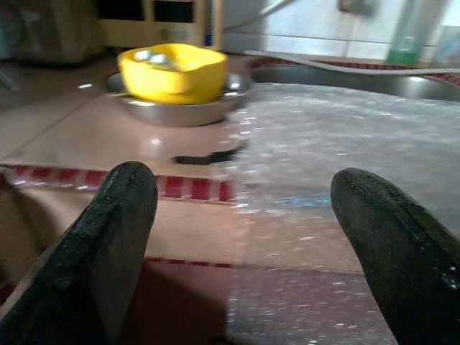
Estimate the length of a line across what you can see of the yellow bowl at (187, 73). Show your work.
True size ~ 10.5 cm
Opposite edges: (121, 73), (226, 73)
Size in the image = 226 - 121 = 105 px
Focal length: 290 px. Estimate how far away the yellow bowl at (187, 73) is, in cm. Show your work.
Depth = focal length * true size / size in the image = 290 * 10.5 / 105 = 29.0 cm
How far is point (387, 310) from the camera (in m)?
0.07
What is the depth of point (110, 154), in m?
0.24
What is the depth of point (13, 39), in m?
0.42
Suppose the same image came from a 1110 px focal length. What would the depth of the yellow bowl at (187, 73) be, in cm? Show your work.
Depth = focal length * true size / size in the image = 1110 * 10.5 / 105 = 111.0 cm
